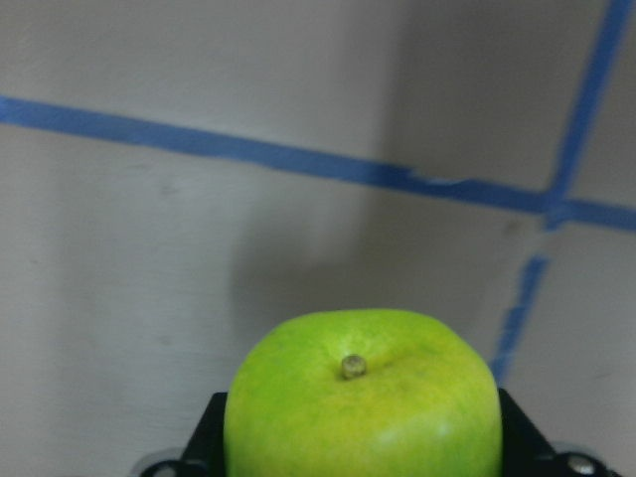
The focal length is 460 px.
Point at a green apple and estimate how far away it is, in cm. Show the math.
Pixel: (352, 393)
Edges: (229, 393), (497, 393)
Apparent span = 497 - 229 = 268 px
Physical span ~ 8.0 cm
Depth = focal length * physical span / apparent span = 460 * 8.0 / 268 = 13.7 cm
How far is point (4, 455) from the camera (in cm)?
22.3
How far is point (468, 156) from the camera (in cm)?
19.6
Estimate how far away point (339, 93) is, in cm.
18.6
